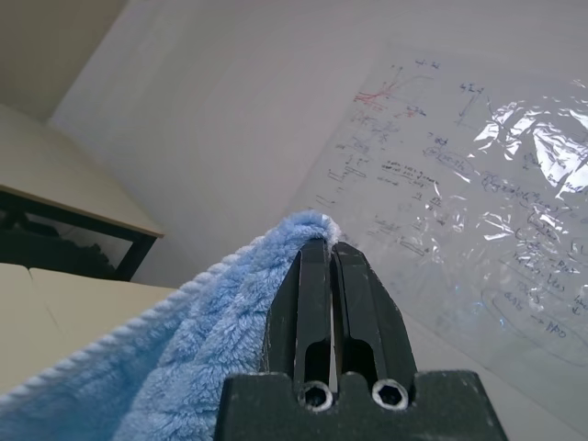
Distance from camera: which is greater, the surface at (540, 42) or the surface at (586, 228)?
The farther one is the surface at (540, 42).
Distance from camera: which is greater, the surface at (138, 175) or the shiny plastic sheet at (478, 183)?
The farther one is the surface at (138, 175).
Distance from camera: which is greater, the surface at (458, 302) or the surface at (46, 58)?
The farther one is the surface at (46, 58).
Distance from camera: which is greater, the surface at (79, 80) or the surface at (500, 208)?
The farther one is the surface at (79, 80).
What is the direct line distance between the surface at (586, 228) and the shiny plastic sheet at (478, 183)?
The distance is about 29.4 centimeters.
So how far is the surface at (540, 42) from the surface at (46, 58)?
approx 198.5 centimeters
